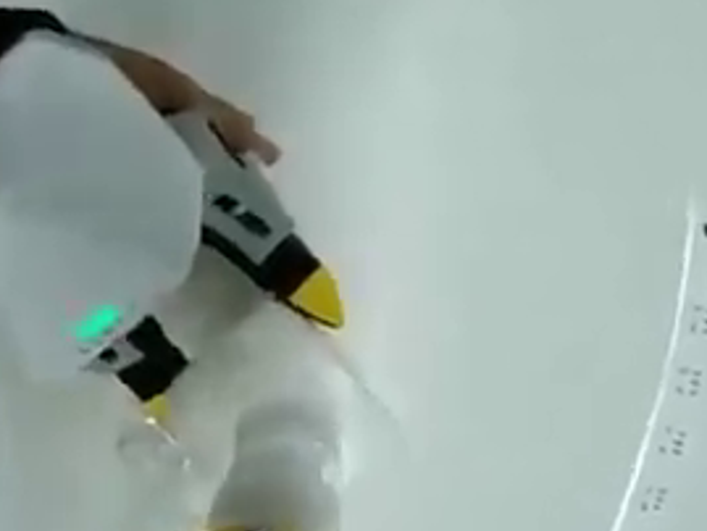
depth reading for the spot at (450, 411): 30.9 cm
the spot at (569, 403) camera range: 32.2 cm
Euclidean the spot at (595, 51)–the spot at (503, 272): 16.0 cm
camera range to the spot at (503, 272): 31.2 cm
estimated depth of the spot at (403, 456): 30.6 cm
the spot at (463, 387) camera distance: 31.0 cm
